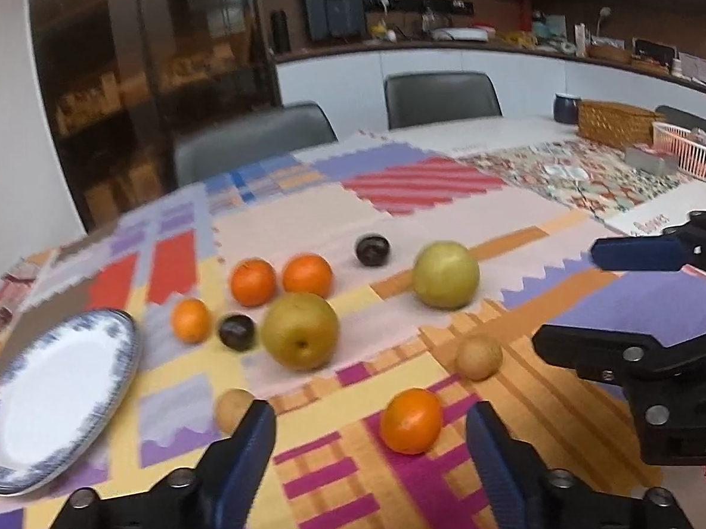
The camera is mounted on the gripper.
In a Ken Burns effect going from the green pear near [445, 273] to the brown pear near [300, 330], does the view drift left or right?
Left.
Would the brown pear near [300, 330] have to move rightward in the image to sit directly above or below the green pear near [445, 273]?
Yes.
